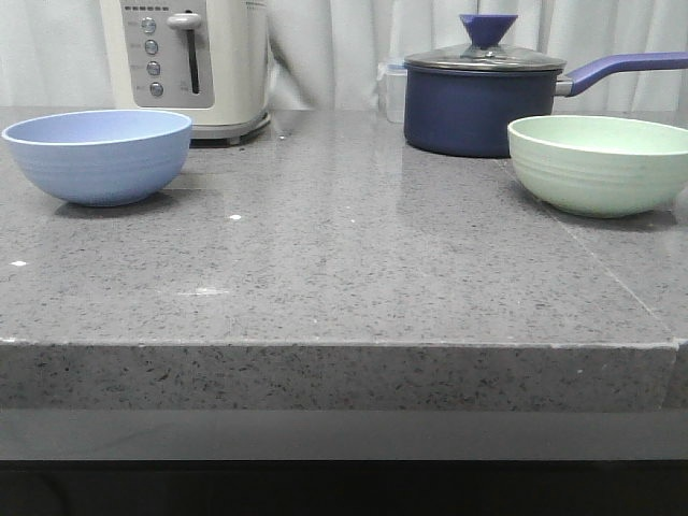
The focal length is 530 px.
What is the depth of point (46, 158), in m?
0.356
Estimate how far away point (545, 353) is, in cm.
24.5
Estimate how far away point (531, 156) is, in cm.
37.1
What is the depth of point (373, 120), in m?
0.850
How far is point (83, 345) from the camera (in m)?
0.245
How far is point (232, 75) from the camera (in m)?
0.561
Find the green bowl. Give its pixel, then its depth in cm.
(601, 167), 34.1 cm
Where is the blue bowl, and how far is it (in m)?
(84, 157), 0.356 m
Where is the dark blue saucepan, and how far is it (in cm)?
(466, 101), 52.5 cm
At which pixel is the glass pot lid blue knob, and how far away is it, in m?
(488, 30), 0.553 m
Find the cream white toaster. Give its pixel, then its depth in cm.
(205, 61), 54.4 cm
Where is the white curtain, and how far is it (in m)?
(323, 54), 0.838 m
